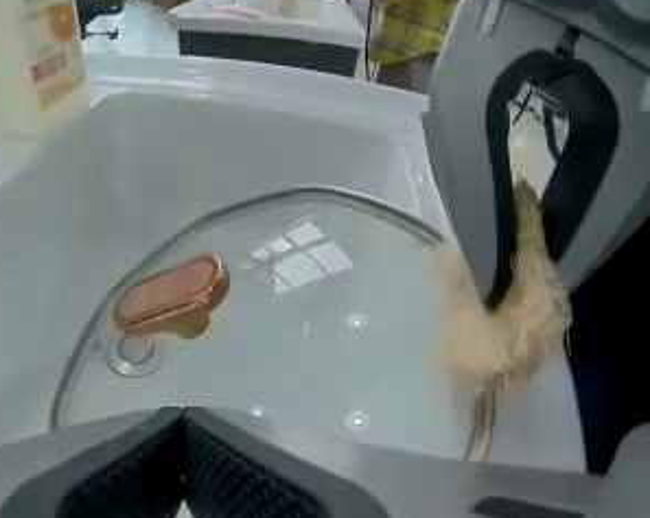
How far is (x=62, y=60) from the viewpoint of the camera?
0.595 feet

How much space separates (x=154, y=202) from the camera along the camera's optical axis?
1.081 ft

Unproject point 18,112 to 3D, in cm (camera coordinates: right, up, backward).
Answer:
(-22.9, 12.2, -16.8)

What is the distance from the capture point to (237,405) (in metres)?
0.270

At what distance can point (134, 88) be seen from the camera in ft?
0.890

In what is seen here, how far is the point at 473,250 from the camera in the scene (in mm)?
135

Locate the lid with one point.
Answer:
[309, 304]

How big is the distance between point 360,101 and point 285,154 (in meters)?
0.094

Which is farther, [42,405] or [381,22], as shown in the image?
[381,22]

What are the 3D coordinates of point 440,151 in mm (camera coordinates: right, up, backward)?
(45, 39, -129)

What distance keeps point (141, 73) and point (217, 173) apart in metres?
0.142

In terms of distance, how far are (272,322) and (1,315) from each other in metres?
0.242

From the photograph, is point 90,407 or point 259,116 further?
point 259,116

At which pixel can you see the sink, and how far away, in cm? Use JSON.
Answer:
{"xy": [132, 165], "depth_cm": 30.4}

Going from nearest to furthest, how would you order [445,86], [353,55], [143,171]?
[445,86], [143,171], [353,55]

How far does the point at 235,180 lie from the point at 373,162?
0.450ft

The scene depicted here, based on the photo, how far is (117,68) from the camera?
0.916 feet

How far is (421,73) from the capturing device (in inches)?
32.10

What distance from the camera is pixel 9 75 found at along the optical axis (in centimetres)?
14.6
